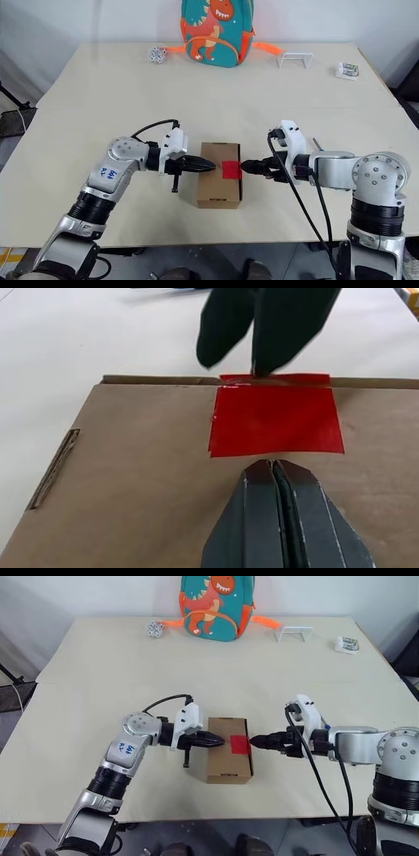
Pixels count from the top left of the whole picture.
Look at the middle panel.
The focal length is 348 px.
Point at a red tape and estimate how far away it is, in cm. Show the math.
Position in the image: (276, 420)
Edges: (210, 421), (338, 417)
Size in the image = sqrt((338 - 210)^2 + (421 - 417)^2) = 128 px
Real size ≈ 4.5 cm
Distance = focal length * real size / size in the image = 348 * 4.5 / 128 = 12.2 cm
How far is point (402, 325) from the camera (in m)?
0.341
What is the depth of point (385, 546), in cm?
9.2
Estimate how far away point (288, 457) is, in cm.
11.6
